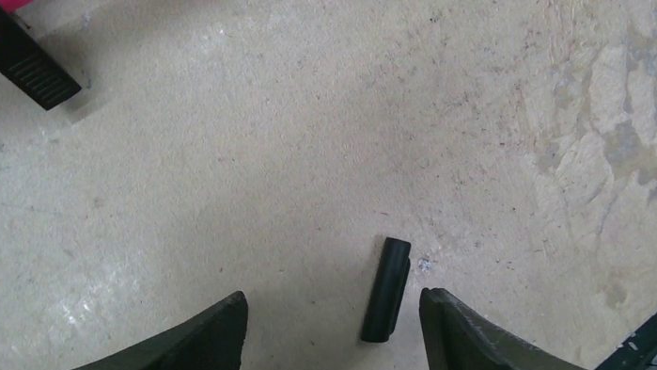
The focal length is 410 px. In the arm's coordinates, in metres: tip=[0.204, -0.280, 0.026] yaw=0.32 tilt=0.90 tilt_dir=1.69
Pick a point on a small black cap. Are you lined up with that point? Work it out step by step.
Small black cap: at (385, 290)
Going straight down, the gripper lands at: (333, 291)
Gap right in the picture ~ 0.021 m
Gap up in the picture ~ -0.001 m
Picture right, in the arm's axes = (cos(yaw), sin(yaw)) = (cos(0.32), sin(0.32)) = (0.949, 0.315)
Picture up, in the arm's axes = (-sin(yaw), cos(yaw)) = (-0.315, 0.949)
Move = gap right * picture right + gap up * picture up = 0.021 * (0.949, 0.315) + (-0.001) * (-0.315, 0.949) = (0.020, 0.006) m
New position = tip + move = (0.204, -0.280) + (0.020, 0.006) = (0.224, -0.274) m
Length of the move = sqrt(0.020**2 + 0.006**2) = 0.021 m
Lined up (within 0.02 m)? 0.021 >= 0.02, so no
